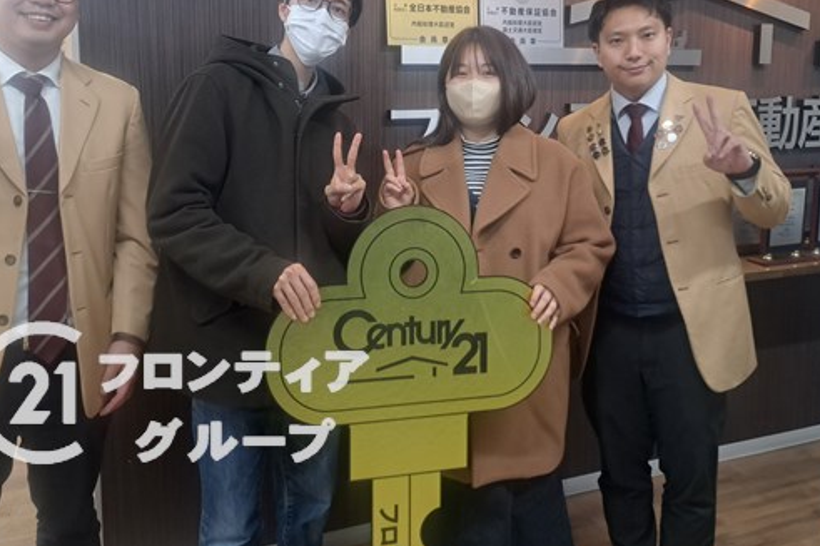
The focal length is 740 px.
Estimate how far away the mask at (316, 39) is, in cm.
144.3
